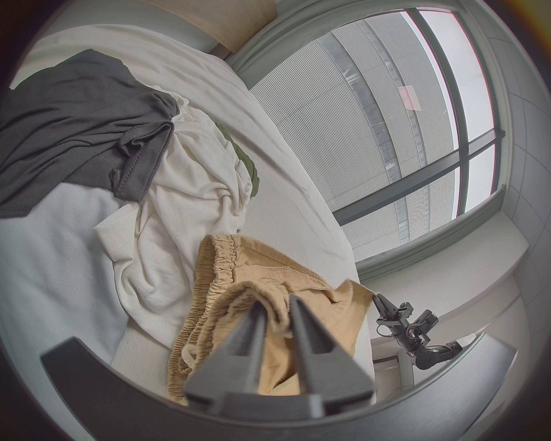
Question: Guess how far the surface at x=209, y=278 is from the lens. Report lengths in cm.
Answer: The surface at x=209, y=278 sits 11.8 cm from the camera.

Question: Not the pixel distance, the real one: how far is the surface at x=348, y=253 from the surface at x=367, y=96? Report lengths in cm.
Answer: Taking depth into account, the surface at x=348, y=253 and the surface at x=367, y=96 are 121.1 cm apart.

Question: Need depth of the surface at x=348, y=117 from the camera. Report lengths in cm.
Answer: Seen from the camera, the surface at x=348, y=117 lies at a depth of 88.4 cm.

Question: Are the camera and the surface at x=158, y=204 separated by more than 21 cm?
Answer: nope

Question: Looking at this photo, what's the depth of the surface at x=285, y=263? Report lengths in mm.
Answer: In camera coordinates, the surface at x=285, y=263 has a depth of 256 mm.

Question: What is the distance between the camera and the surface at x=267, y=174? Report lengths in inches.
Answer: Seen from the camera, the surface at x=267, y=174 lies at a depth of 15.6 in.

